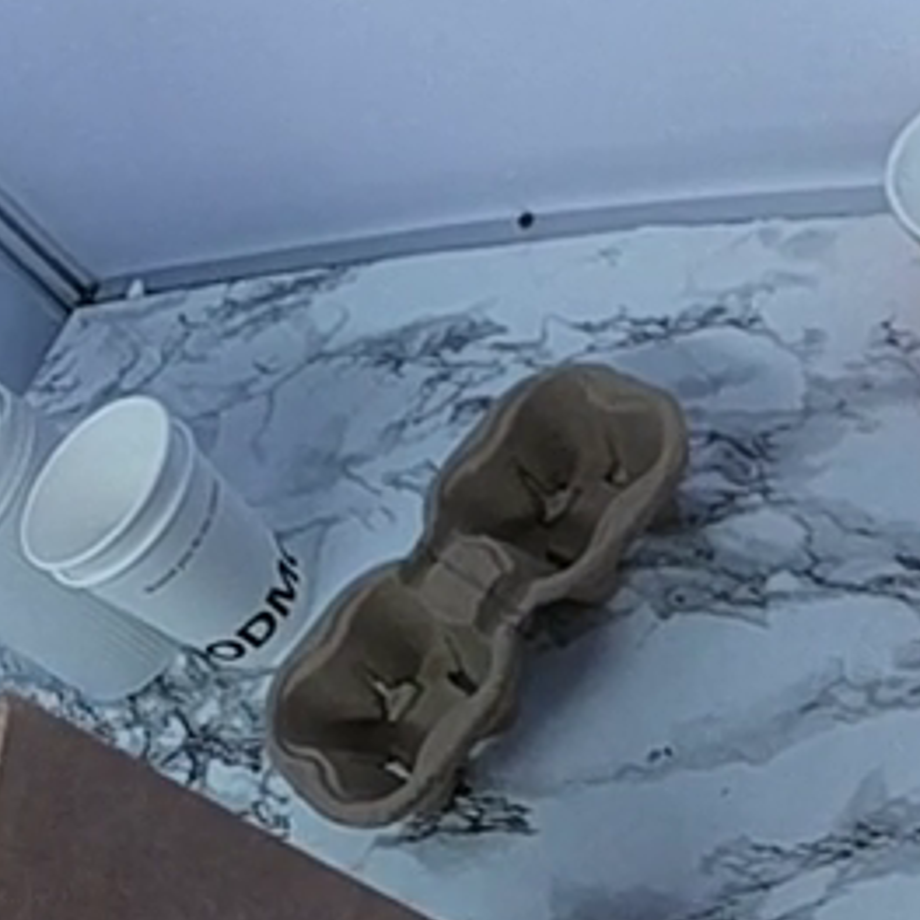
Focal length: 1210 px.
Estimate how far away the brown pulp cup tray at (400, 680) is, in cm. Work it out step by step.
True size ≈ 21.2 cm
Edges: (309, 799), (643, 386)
Size in pixels = sqrt((643 - 309)^2 + (799 - 386)^2) = 531 px
Depth = focal length * true size / size in pixels = 1210 * 21.2 / 531 = 48.3 cm
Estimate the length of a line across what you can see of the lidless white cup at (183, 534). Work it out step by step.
True size ≈ 7.2 cm
Edges: (115, 603), (231, 487)
Size in pixels = sqrt((231 - 115)^2 + (603 - 487)^2) = 164 px
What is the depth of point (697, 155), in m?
0.592
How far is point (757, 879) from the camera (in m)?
0.411
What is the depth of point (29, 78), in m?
0.704
